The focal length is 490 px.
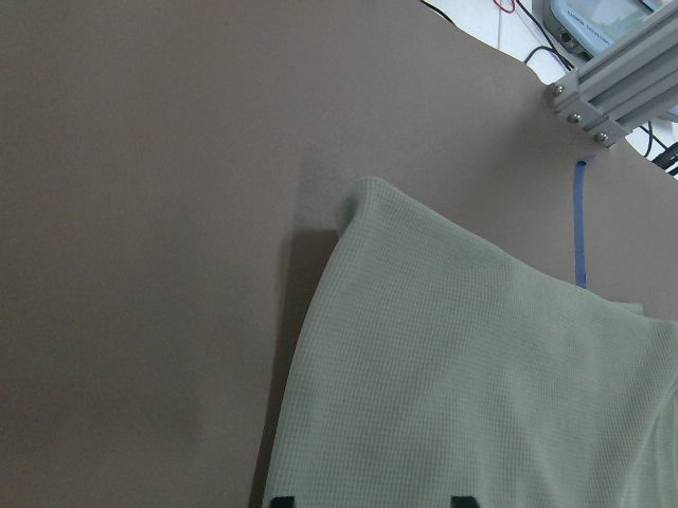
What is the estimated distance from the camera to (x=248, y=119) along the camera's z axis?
0.840 ft

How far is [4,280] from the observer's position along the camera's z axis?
180 millimetres

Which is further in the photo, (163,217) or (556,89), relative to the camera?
(556,89)

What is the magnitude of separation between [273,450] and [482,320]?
12.9 cm

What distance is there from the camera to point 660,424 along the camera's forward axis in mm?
335

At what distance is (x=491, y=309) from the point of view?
26.8 cm

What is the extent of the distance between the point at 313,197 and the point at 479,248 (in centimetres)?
9.3

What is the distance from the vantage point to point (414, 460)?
233mm

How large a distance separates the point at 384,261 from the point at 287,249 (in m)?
0.048

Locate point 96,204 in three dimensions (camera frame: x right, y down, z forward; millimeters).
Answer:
(-101, -22, 205)

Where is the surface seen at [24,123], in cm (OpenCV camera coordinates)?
(-12.9, -5.5, 20.2)

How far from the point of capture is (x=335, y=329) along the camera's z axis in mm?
231

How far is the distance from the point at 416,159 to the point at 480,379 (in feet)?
0.447

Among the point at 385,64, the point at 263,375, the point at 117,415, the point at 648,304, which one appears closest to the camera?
the point at 117,415

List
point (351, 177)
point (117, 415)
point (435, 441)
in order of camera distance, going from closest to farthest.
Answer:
point (117, 415)
point (435, 441)
point (351, 177)

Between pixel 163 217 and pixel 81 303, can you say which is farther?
pixel 163 217

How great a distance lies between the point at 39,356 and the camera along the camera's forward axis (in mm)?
177

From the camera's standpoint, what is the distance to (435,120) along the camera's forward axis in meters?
0.328

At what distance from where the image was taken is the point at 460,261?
25.9 cm

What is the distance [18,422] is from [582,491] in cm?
28.1

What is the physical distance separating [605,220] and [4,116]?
0.392 m

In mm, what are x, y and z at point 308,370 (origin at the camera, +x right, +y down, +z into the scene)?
(-14, 51, 220)
